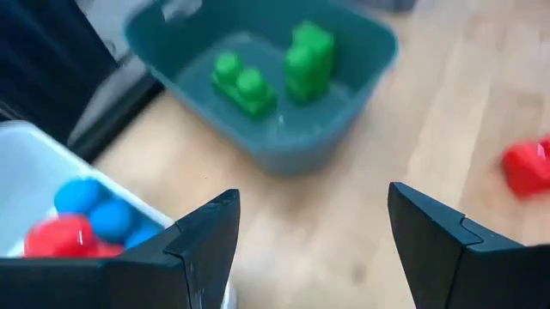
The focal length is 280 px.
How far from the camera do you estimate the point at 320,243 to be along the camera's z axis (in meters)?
0.22

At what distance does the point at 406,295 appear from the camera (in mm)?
199

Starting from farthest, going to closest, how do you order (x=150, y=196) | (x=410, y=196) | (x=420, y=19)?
(x=420, y=19) → (x=150, y=196) → (x=410, y=196)

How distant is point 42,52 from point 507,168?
5.136 feet

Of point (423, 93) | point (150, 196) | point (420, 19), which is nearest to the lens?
point (150, 196)

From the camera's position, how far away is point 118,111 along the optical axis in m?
0.27

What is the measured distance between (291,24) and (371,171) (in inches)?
6.49

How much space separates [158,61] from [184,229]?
249 millimetres

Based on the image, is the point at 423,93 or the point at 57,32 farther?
the point at 57,32

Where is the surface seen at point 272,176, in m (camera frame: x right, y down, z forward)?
(-0.004, 0.017, 0.249)

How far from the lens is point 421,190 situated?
23.6cm

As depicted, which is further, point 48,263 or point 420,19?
point 420,19

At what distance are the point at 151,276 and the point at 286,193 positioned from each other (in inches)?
7.78

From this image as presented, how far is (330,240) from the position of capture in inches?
8.66

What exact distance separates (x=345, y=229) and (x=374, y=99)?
5.53 inches

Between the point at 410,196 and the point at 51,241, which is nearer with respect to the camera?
the point at 410,196

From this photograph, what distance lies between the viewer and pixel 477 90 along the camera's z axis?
0.28 metres

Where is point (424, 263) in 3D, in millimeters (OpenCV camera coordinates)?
(41, 30, 78)

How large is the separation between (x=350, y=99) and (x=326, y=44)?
6.4 centimetres

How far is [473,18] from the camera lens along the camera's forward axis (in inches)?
13.31

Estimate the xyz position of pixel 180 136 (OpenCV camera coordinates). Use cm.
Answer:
(-9.5, -2.1, 27.5)

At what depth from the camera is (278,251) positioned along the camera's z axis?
218 millimetres

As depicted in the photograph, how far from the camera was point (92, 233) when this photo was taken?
14.6cm
